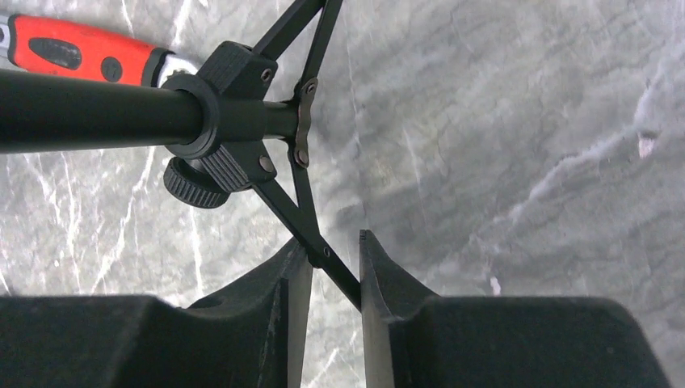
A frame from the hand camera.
Operator: Which one is more in the foreground, the point at (323, 27) or the point at (234, 166)? Answer in a sentence.
Robot: Comparing how far the point at (323, 27) and the point at (234, 166) are from the camera, the nearer is the point at (234, 166).
Operator: The point at (151, 155) and the point at (286, 360): which one is nearer to the camera? Answer in a sentence.
Robot: The nearer to the camera, of the point at (151, 155) and the point at (286, 360), is the point at (286, 360).
Operator: How far is the point at (562, 241) from me, looking through this camera? Answer in a sentence.
Robot: The camera is separated from the point at (562, 241) by 13.3 centimeters.
